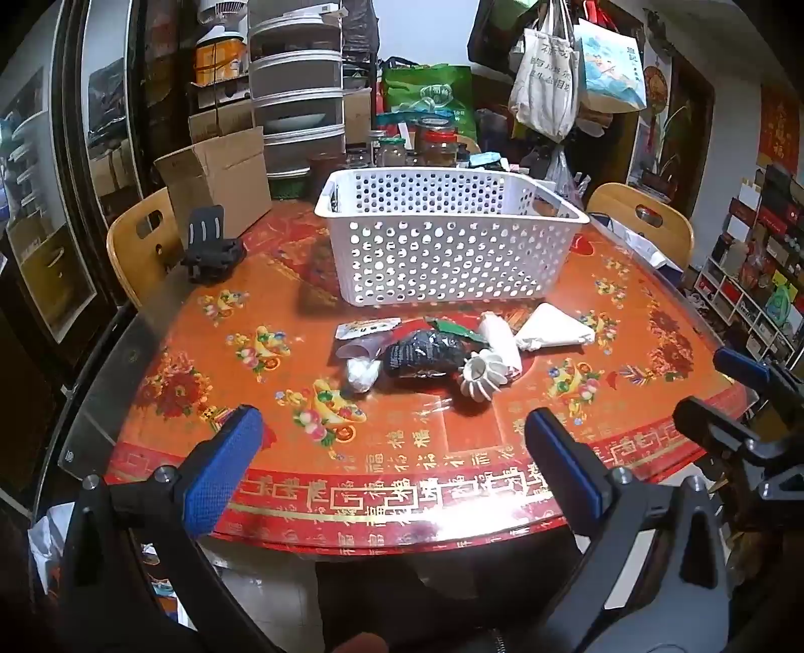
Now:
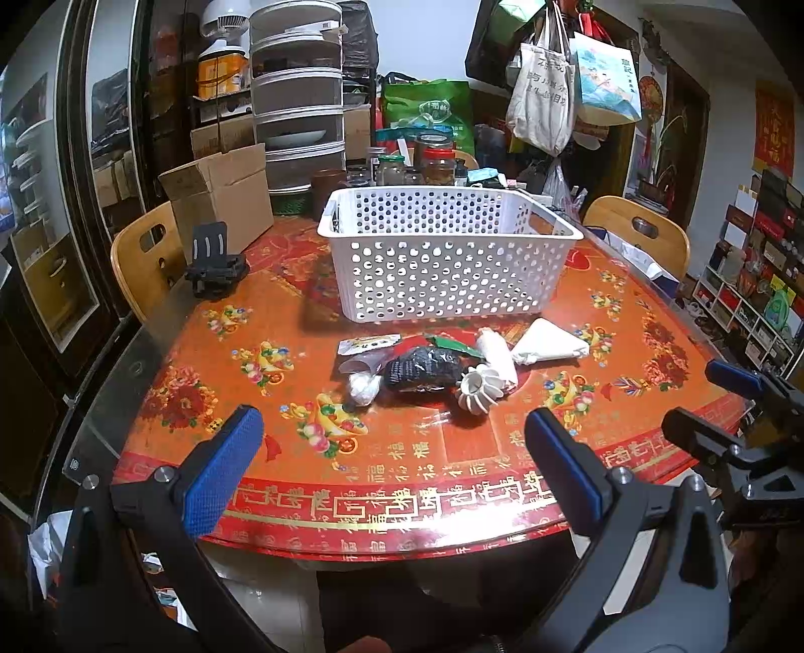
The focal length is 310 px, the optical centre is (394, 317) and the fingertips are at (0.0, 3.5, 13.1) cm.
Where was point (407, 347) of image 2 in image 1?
[407, 331]
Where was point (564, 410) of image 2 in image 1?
[569, 398]
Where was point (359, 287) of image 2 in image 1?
[358, 269]
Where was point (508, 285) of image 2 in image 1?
[511, 269]
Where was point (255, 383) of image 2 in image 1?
[250, 368]
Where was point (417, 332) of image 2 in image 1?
[417, 316]
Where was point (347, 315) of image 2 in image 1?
[346, 298]
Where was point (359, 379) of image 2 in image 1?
[357, 365]
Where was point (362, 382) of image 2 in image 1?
[360, 367]
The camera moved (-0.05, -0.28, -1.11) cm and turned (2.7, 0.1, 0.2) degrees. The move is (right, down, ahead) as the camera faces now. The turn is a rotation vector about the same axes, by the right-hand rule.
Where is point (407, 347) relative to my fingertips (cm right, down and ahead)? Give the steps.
Same point in image 1: (407, 331)
Lens distortion: small
Corrected for the turn = (407, 331) rotated by (-2.7, -0.1, -0.2) degrees = (407, 346)
Parallax in y = 346 - 347 = -1 px, too small to triangulate
Depth by eye ≈ 30.4 cm
Right of the camera = (x - centre x) · depth / focal length = (407 - 394) · 30.4 / 310 = 1.3 cm
Down from the camera = (y - centre y) · depth / focal length = (347 - 317) · 30.4 / 310 = 2.9 cm
From the fingertips = (right, down, depth) - fingertips = (1.3, 2.9, 30.4) - (0.0, 3.5, 13.1) = (1.3, -0.6, 17.3) cm
Between the fingers? no
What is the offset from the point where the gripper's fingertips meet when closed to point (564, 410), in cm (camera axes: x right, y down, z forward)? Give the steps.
Same point in image 1: (569, 398)
Lens distortion: too large to triangulate
Depth by eye ≈ 26.9 cm
Right of the camera ≈ 17.2 cm
Down from the camera ≈ 9.4 cm
From the fingertips = (right, down, depth) - fingertips = (17.2, 9.4, 26.9) - (0.0, 3.5, 13.1) = (17.2, 5.9, 13.8) cm
Between the fingers? no
